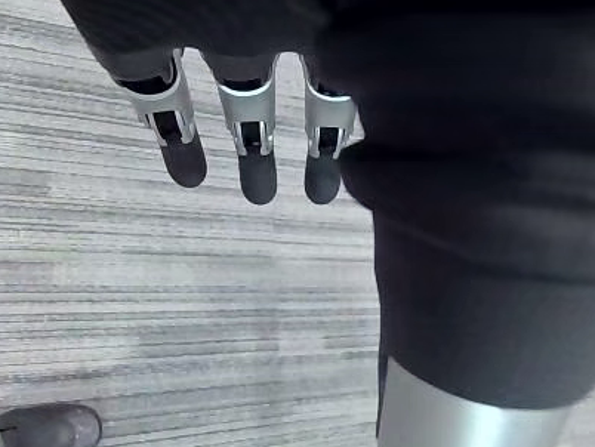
Looking through the camera, the carpet at (222, 252) is about 59.6 cm away.
Taking point (185, 139) as the reference, point (147, 327) is farther away by 38.3 cm.
From the lens, point (261, 443) is about 56.7 cm away.
Comparing how far point (424, 292) and point (85, 335) are from the camera, the nearer is point (424, 292).
The estimated distance from point (95, 178) to the carpet at (222, 252) is 17.1 cm.
